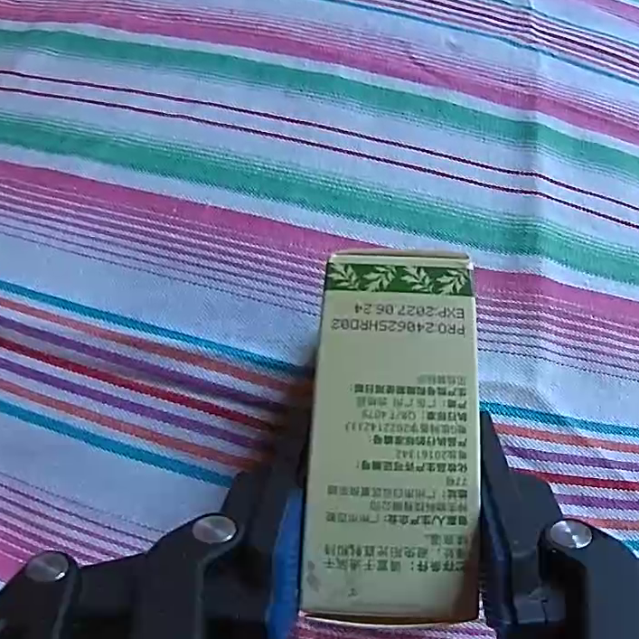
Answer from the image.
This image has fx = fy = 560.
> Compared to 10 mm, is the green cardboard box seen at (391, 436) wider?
Yes
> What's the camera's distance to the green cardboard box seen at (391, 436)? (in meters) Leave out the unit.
0.096
